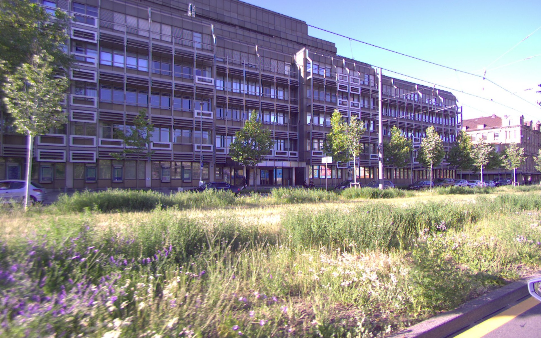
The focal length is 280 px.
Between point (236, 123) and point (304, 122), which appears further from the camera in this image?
point (304, 122)

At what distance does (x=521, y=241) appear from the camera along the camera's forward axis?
527cm

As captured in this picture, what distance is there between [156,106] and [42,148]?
1168 centimetres

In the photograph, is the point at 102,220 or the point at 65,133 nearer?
the point at 102,220

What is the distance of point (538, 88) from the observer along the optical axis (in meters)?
10.9

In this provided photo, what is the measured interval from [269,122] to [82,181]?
998 inches

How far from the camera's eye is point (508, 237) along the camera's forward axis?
5409 millimetres

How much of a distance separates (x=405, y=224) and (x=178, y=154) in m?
31.1

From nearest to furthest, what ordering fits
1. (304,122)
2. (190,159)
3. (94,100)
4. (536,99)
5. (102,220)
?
(102,220)
(536,99)
(94,100)
(190,159)
(304,122)

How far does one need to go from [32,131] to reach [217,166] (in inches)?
1160

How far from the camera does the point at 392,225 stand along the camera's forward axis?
6.49m

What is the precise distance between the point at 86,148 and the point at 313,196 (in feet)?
86.7

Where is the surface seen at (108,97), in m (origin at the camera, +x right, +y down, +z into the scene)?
(-18.14, -7.84, 30.76)

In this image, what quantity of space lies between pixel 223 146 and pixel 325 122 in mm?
18265

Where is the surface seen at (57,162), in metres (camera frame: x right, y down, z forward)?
(-22.17, -0.84, 28.52)

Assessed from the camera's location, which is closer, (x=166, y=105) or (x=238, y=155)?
(x=238, y=155)

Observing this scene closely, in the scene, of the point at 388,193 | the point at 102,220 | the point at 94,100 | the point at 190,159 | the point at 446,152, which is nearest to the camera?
the point at 102,220

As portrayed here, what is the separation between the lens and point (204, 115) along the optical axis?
1362 inches

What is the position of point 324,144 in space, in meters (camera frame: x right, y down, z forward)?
(6.88, -3.44, 36.70)

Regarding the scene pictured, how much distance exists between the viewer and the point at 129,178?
3144 centimetres

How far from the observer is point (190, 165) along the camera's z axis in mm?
34588

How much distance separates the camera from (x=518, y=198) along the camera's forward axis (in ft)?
35.7

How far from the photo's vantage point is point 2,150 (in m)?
25.6
